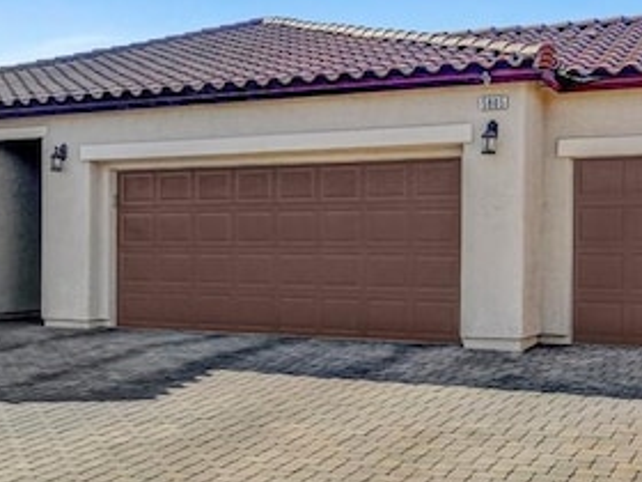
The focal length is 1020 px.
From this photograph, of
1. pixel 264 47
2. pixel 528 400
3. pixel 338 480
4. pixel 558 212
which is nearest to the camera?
pixel 338 480

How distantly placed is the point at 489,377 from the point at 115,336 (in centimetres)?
580

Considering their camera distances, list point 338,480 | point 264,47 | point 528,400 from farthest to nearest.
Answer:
point 264,47 → point 528,400 → point 338,480

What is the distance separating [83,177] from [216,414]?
712 cm

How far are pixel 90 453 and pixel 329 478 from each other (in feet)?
6.45

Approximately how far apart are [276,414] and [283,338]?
4.83m

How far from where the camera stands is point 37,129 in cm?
1576

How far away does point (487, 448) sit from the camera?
803 cm

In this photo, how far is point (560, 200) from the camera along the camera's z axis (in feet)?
45.4

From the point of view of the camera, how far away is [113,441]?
8.23 m

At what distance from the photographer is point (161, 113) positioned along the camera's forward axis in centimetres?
1499

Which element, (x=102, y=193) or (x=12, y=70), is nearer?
(x=102, y=193)

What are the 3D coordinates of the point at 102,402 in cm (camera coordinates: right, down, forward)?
(-214, 158, 983)

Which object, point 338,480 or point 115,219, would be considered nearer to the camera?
point 338,480

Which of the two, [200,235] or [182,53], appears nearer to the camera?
[200,235]

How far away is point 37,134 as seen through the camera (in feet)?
51.8

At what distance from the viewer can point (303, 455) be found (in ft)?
25.7

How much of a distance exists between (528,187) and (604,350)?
2.27 metres

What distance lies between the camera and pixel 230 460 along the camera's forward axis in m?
7.68

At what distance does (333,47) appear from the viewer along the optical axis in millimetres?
15932

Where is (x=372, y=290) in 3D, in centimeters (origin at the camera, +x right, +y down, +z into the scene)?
(68, 67, 1405)

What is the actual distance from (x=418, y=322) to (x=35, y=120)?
22.2 ft

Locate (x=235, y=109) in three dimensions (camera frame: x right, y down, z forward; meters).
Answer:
(-1.23, -1.87, 14.57)
